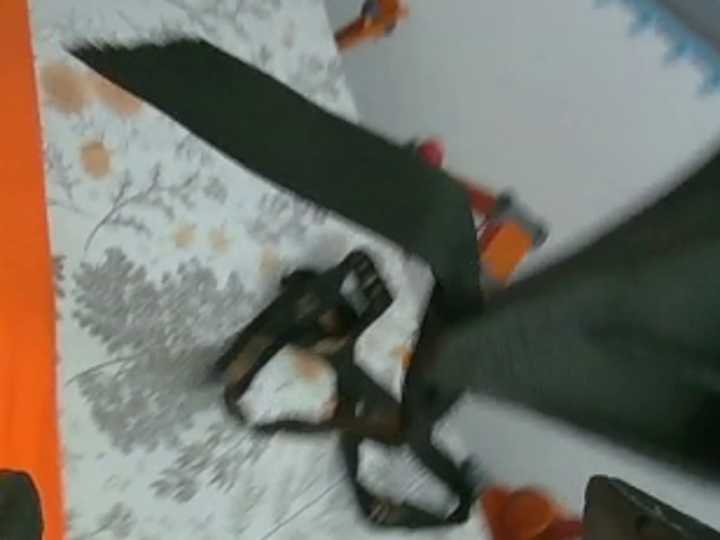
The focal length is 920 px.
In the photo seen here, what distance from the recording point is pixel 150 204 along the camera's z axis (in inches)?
19.82

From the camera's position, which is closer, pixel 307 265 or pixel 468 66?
pixel 307 265

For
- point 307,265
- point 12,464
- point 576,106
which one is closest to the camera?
point 12,464

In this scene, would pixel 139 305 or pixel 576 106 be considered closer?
pixel 139 305

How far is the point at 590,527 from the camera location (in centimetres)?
14.2

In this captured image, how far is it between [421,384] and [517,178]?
57.6cm

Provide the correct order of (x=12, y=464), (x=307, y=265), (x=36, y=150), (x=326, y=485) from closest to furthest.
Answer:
1. (x=12, y=464)
2. (x=36, y=150)
3. (x=326, y=485)
4. (x=307, y=265)

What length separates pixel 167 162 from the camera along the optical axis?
52.6cm

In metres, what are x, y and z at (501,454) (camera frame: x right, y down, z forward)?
(0.120, 0.159, 0.779)

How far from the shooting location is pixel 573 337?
0.640ft

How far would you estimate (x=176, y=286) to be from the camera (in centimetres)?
50.0

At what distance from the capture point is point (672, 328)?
0.198 metres

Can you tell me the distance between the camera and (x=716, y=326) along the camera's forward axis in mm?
199

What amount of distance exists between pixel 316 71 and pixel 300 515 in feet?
1.104

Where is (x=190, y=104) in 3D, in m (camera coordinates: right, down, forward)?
(-0.031, -0.030, 0.168)

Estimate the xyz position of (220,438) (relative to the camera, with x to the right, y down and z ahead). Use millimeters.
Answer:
(-77, 93, 495)

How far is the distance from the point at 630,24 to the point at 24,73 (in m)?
0.459

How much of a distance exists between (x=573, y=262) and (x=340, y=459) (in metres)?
0.407

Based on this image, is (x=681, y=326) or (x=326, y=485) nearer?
(x=681, y=326)

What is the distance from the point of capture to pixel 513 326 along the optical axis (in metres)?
0.191

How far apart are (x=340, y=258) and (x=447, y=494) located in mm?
188

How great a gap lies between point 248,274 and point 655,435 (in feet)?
1.237

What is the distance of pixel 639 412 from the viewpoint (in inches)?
8.11
